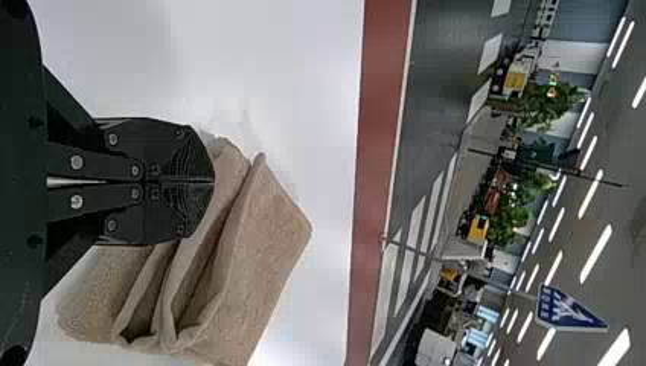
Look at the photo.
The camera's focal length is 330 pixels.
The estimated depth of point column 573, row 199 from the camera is 8.73 meters.
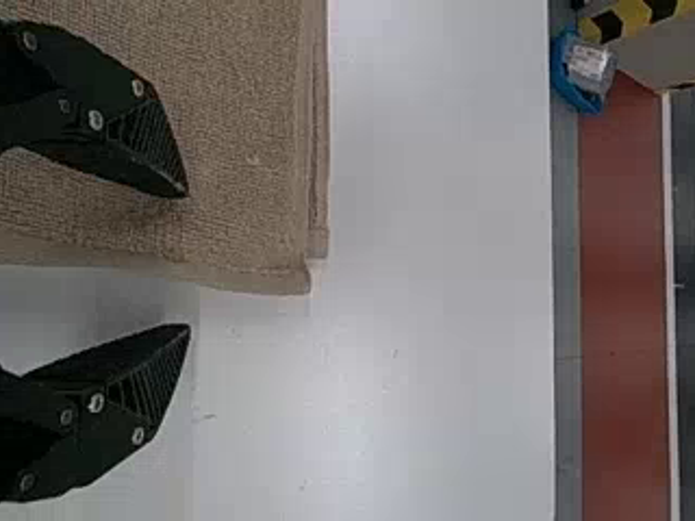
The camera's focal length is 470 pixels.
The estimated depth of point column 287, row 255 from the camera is 0.22 meters.
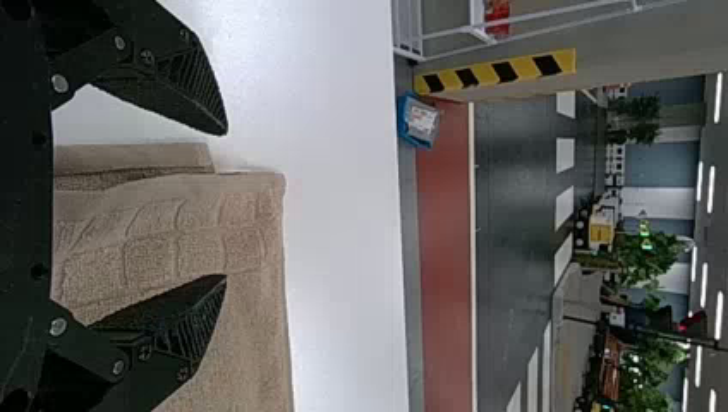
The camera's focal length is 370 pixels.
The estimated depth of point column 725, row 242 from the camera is 8.36 meters.
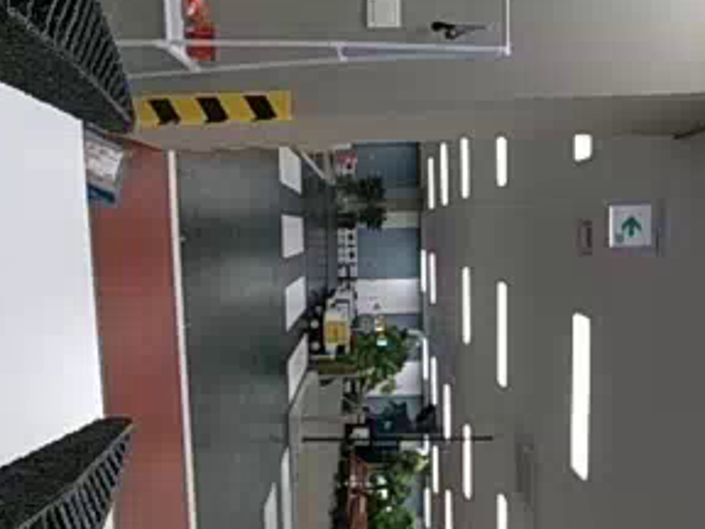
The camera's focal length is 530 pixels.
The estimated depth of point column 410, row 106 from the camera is 2.02 meters.
